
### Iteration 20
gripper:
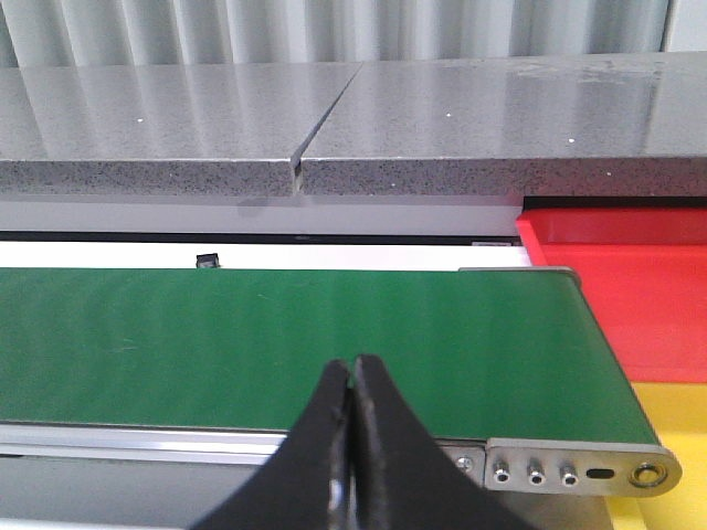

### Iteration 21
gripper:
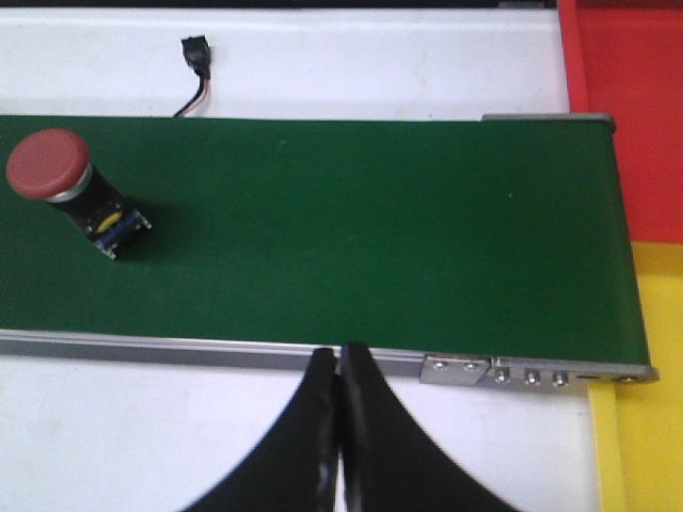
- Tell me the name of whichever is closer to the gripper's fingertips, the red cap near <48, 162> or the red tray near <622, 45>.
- The red cap.
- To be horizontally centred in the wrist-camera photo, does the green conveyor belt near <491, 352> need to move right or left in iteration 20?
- Left.
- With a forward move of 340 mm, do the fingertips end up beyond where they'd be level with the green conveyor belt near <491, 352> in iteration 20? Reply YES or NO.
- YES.
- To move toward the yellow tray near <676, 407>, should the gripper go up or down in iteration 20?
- Down.
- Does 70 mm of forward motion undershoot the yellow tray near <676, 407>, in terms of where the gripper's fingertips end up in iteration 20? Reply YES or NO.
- YES.
